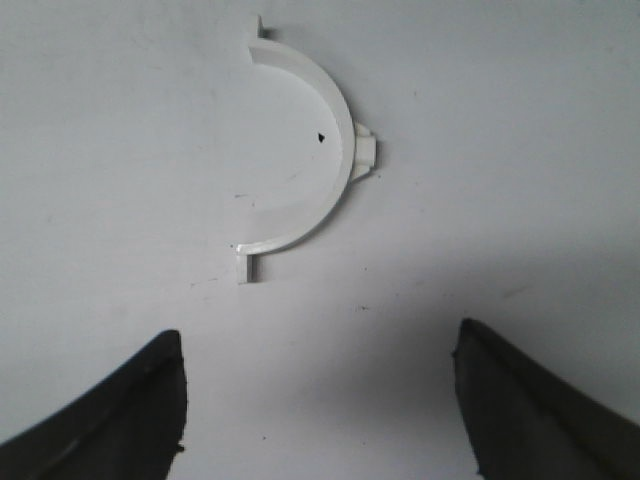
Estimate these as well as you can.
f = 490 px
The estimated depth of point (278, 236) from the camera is 28.0 cm.
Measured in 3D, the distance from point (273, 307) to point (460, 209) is 12.1 cm.
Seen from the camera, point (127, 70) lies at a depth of 29.9 cm.
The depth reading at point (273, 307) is 27.8 cm.
